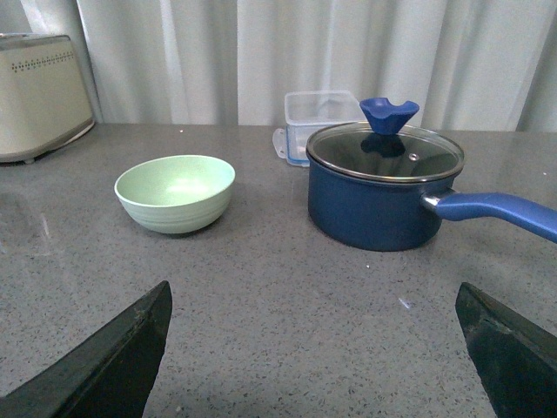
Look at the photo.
end effector lateral offset to the green bowl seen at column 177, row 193: 141 millimetres to the left
axial distance tip to the green bowl: 324 millimetres
